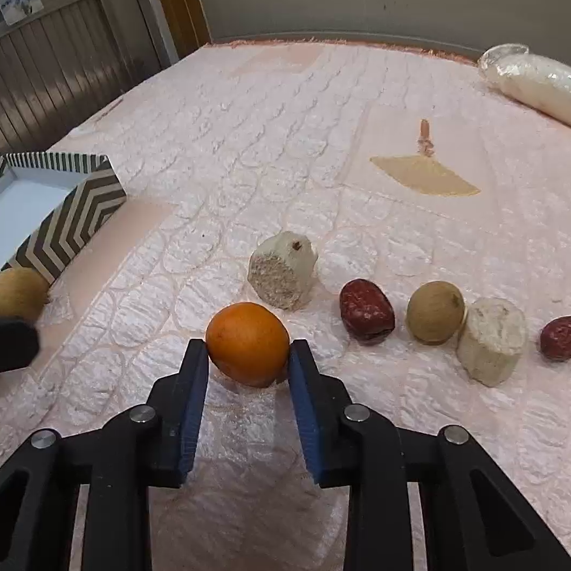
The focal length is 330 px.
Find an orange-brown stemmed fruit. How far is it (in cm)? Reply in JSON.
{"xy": [246, 339], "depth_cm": 11.0}
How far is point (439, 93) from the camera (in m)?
0.261
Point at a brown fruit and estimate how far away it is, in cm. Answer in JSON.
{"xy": [366, 310], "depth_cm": 12.1}
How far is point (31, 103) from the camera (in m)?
0.433
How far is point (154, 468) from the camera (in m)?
0.064
